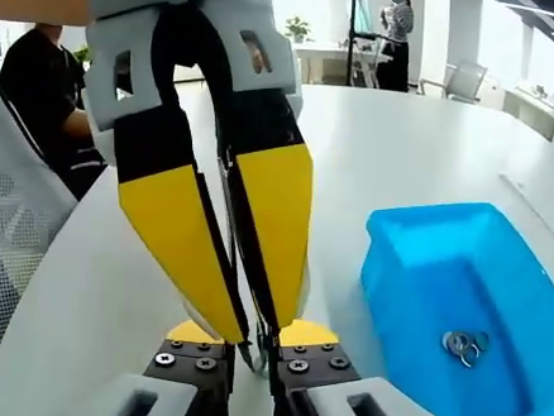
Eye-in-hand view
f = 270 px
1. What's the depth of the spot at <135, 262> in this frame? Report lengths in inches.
Around 7.2 in.
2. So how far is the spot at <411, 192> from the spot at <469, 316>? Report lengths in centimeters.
They're about 15.2 cm apart.
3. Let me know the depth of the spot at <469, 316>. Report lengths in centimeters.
About 14.2 cm from the camera.
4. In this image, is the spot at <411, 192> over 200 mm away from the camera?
yes
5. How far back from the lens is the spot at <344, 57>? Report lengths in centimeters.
Somewhere near 184.6 cm.
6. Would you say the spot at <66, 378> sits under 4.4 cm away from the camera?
no
